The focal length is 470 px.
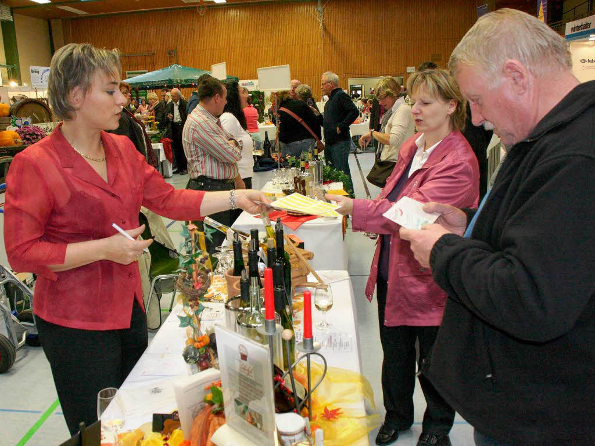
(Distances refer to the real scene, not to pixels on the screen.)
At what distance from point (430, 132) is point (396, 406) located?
1.36 meters

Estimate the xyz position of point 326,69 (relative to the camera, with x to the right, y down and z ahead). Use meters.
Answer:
(1.18, -6.30, 19.42)

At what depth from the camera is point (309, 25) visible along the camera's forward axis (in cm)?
1895

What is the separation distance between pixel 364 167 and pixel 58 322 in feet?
31.8

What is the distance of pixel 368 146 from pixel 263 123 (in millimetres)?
3470

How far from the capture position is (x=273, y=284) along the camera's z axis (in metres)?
1.50

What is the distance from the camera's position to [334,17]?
1866cm

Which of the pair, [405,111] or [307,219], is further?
[405,111]

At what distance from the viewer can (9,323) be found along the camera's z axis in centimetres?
319

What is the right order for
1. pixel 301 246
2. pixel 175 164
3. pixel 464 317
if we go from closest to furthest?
pixel 464 317 < pixel 301 246 < pixel 175 164

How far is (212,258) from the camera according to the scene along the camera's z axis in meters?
2.97

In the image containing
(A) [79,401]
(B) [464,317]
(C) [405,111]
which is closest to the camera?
(B) [464,317]

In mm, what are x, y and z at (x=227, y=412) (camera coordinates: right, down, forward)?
(-157, 425, 1057)

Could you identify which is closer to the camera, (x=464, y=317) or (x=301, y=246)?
(x=464, y=317)

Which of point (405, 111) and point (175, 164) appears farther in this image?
point (175, 164)

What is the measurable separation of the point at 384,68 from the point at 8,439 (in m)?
19.0

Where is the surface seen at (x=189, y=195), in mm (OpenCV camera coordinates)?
(-468, -117, 2049)

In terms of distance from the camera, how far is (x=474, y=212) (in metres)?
1.57

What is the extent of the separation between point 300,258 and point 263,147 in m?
10.6

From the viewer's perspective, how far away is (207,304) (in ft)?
6.67

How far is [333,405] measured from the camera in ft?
4.29

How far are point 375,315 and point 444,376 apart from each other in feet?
9.06

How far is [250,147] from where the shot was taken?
17.8ft
